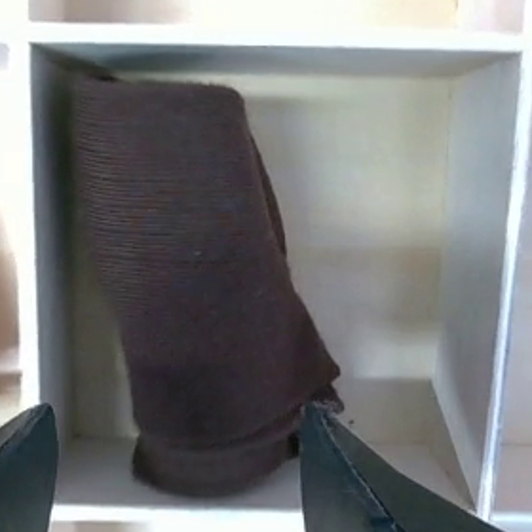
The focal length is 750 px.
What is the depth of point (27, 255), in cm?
16.8
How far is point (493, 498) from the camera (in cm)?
17.8
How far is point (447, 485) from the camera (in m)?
0.197
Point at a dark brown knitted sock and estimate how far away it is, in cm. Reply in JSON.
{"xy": [227, 354], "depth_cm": 17.0}
